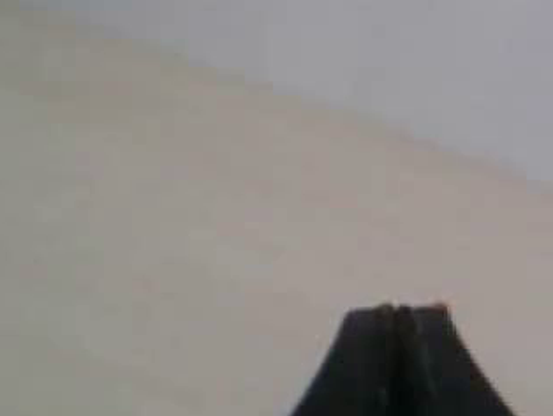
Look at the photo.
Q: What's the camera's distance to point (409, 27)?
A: 63.4 centimetres
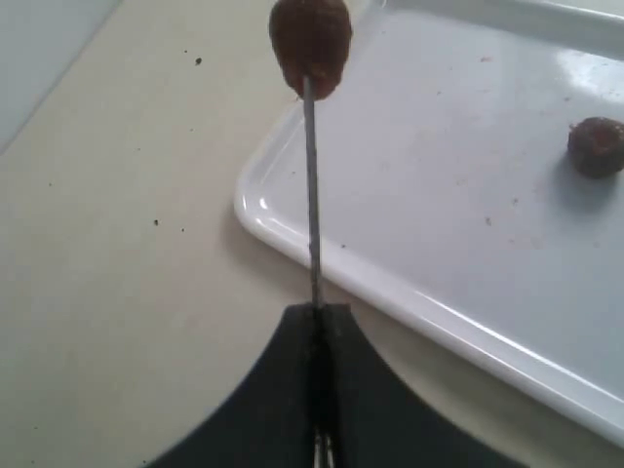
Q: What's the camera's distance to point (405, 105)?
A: 27.4 centimetres
